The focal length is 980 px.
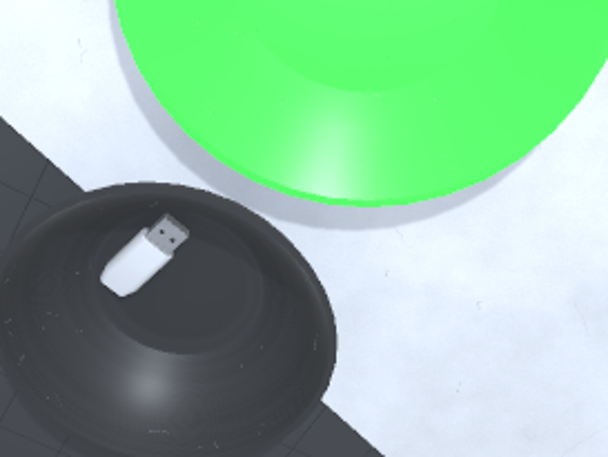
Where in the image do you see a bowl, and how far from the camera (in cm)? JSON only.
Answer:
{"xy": [170, 339], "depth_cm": 41.9}

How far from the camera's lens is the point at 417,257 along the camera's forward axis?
0.396 meters

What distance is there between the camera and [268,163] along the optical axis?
354 millimetres

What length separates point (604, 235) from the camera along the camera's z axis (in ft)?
1.265

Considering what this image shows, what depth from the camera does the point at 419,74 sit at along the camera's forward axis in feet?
1.153

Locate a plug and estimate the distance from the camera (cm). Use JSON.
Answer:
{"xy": [143, 255], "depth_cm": 38.6}

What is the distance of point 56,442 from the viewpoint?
0.462 m
